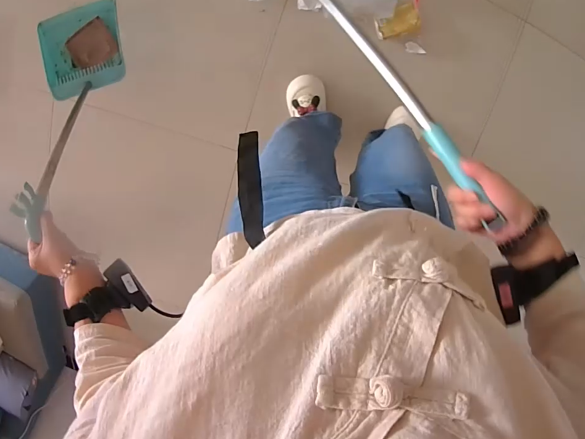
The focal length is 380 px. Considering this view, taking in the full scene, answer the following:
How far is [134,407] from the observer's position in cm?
18.6

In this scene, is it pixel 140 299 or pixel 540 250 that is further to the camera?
pixel 140 299

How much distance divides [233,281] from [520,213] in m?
0.30

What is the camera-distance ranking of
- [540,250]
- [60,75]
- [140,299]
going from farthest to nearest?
[60,75], [140,299], [540,250]

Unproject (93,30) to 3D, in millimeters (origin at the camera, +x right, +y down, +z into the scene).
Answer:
(-579, -512, 870)

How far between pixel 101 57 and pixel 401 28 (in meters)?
0.89

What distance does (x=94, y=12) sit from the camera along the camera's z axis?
834 mm

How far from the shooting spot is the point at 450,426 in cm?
14.8

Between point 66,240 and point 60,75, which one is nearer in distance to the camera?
point 66,240

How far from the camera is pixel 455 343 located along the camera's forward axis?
0.596 feet

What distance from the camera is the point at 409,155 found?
25.55 inches

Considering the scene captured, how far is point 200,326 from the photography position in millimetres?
211

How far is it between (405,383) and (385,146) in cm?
60.5

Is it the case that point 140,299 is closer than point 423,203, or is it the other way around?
point 140,299

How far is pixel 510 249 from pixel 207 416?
0.35 m

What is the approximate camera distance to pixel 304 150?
0.70m

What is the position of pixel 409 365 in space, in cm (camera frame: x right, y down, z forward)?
(5.8, 7.6, 17.8)

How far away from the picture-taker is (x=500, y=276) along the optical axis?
1.155 ft

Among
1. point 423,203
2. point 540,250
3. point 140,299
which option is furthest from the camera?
point 423,203

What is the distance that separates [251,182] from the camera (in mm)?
484

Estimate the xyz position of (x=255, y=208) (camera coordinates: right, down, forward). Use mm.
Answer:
(-44, -13, 444)

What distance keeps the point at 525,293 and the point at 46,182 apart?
2.148 feet

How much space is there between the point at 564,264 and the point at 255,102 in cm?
100.2
